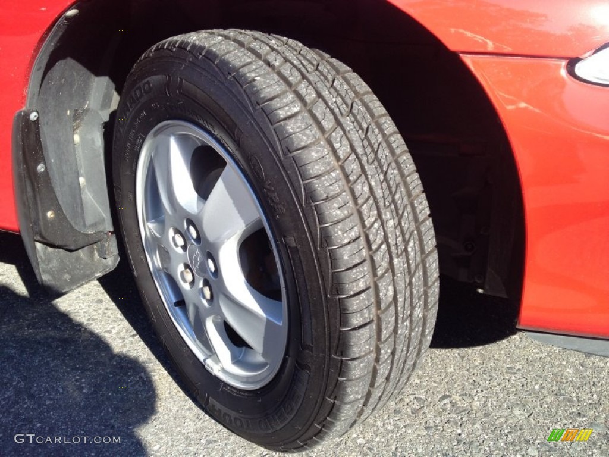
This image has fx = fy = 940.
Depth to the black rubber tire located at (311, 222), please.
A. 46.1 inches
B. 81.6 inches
A. 46.1 inches

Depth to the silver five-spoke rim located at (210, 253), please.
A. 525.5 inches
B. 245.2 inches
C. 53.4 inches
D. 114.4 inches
C. 53.4 inches

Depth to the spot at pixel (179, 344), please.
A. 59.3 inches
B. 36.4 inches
A. 59.3 inches

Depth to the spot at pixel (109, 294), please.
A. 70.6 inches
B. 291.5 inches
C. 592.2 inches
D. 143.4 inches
A. 70.6 inches

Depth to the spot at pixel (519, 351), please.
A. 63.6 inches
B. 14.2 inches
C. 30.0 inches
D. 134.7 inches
A. 63.6 inches

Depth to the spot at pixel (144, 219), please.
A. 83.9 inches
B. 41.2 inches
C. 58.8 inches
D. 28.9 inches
C. 58.8 inches

